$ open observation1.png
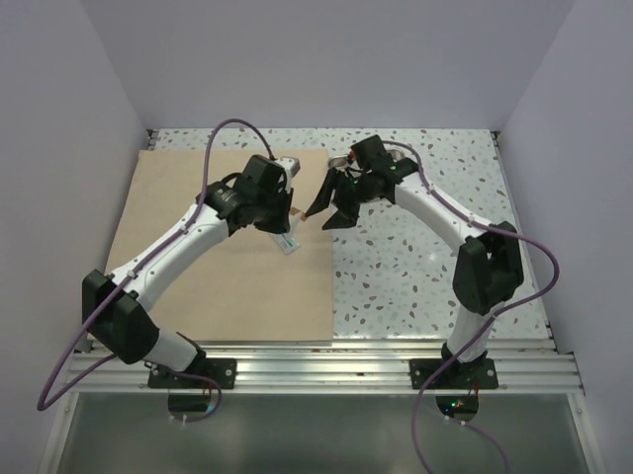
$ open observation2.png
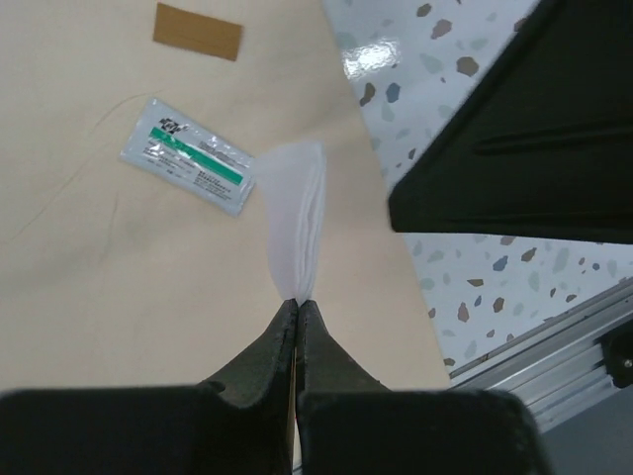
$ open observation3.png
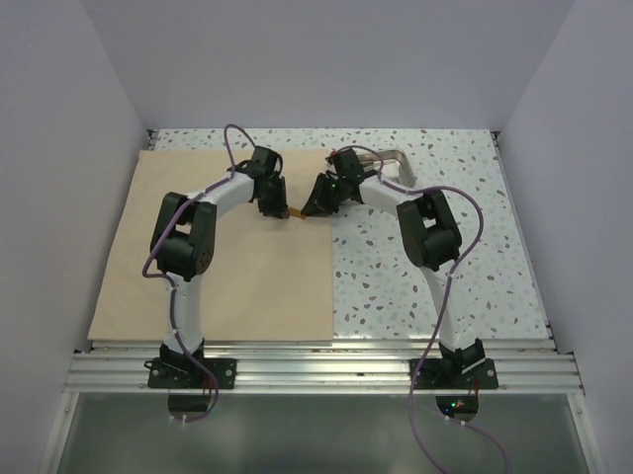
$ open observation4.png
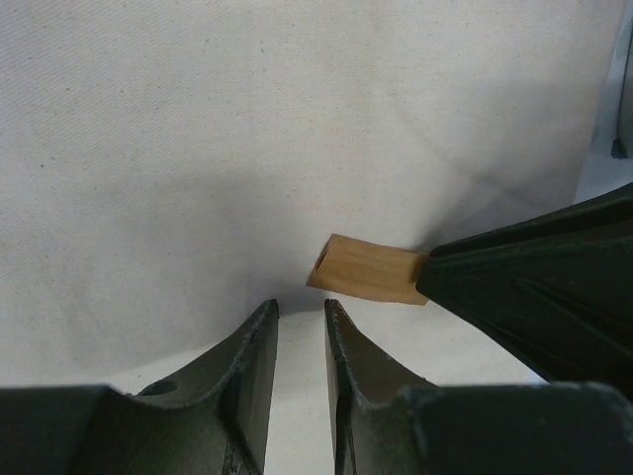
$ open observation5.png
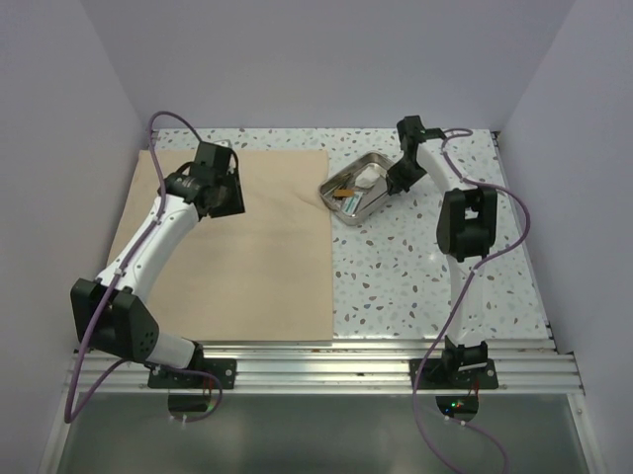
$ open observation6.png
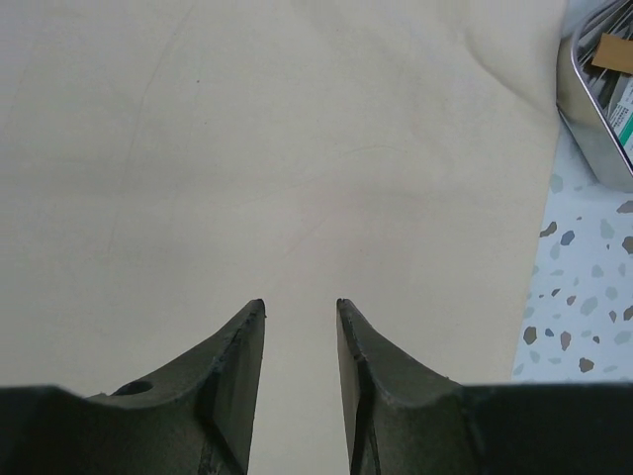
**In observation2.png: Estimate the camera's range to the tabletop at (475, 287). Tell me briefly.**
Somewhere near 372mm.

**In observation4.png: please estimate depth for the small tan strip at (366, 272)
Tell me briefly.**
Looks like 151mm.

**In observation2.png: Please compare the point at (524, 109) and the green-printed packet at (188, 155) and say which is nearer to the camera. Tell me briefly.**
That's the point at (524, 109).

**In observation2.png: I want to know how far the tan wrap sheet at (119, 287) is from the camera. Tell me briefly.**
The depth is 294mm.

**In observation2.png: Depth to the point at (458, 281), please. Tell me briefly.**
Its depth is about 366mm.

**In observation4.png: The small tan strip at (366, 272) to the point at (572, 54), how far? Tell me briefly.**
Approximately 113mm.

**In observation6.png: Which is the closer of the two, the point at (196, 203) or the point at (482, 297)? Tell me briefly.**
Closer: the point at (196, 203)

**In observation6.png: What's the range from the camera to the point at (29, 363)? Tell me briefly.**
Approximately 300mm.

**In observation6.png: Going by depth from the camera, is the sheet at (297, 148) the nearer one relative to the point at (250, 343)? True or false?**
false

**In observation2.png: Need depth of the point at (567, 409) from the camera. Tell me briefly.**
Depth: 429mm.

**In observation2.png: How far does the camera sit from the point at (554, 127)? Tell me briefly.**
92mm.

